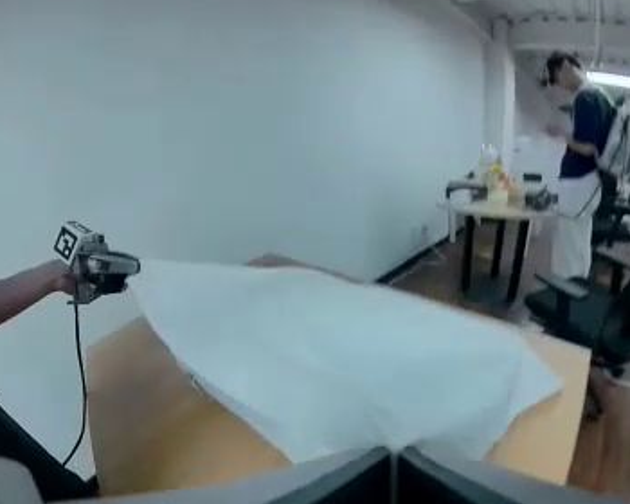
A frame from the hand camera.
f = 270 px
Need depth of the point at column 573, row 171 from the camera.
1.16 m.
Distance from the point at column 310, row 197 to the point at column 492, row 121?
3.36 m.
Which one is closer up, the point at column 308, row 108 or the point at column 391, row 87?
The point at column 308, row 108.
Is the point at column 492, row 121 at less than 5.4 m from the camera? Return a boolean.
True
How far into the scene is the point at column 330, row 173, counting from the camera?
1.88 m.
